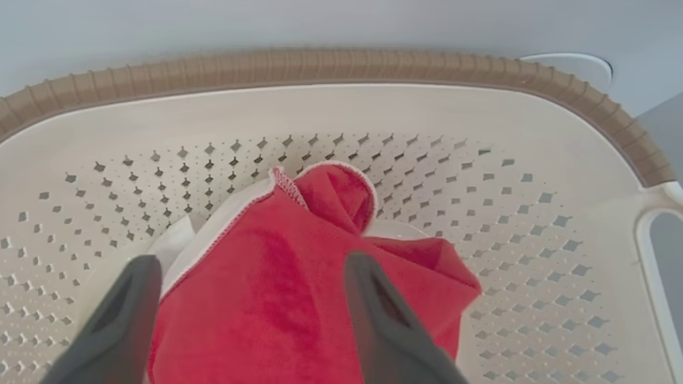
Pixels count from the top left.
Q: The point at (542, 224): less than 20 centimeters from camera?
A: No.
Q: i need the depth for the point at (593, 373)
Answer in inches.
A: 8.6 inches.
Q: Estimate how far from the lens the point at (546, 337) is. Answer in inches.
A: 9.4 inches.
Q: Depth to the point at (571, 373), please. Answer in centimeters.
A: 22.5 centimeters.
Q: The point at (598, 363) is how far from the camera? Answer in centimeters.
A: 21.8 centimeters.
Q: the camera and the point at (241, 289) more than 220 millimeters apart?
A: No.
